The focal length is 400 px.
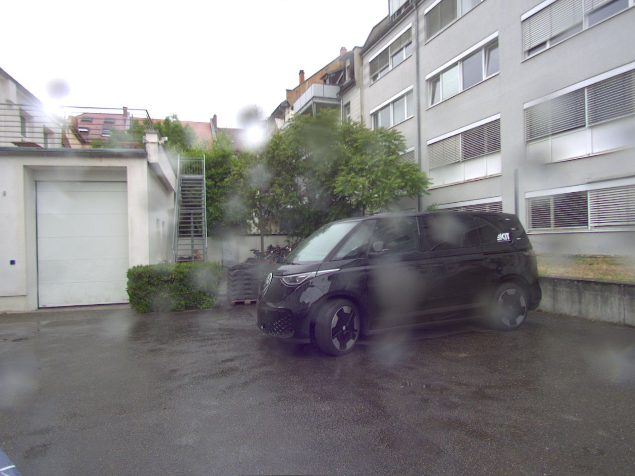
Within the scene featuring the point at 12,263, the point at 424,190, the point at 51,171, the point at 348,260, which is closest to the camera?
the point at 348,260

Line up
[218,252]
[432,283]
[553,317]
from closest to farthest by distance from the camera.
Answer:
[432,283] < [553,317] < [218,252]

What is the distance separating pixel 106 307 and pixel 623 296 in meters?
11.2

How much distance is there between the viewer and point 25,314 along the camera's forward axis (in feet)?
30.5

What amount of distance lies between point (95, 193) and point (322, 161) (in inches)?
398

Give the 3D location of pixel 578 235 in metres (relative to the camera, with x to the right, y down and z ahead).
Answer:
(8.03, -0.08, 12.86)

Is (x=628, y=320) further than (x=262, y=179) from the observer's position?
No

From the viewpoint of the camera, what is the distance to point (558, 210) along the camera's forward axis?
1348 cm

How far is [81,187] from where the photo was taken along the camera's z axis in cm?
1038

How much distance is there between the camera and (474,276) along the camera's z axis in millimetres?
6023

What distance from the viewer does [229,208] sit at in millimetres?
21598

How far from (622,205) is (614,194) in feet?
1.24

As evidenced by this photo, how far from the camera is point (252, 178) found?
659 inches

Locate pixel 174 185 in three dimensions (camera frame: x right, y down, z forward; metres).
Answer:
(-6.10, -2.20, 16.47)

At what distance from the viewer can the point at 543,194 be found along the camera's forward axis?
45.6 ft

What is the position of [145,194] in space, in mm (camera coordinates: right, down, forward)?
(-4564, -1117, 10184)

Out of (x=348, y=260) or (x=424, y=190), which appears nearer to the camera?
(x=348, y=260)

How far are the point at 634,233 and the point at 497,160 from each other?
5.42m

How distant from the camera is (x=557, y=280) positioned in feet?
24.7

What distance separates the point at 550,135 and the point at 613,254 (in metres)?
4.24

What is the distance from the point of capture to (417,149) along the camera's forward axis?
65.7 ft

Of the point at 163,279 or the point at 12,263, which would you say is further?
the point at 12,263

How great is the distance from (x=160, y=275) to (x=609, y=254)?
12.3 metres
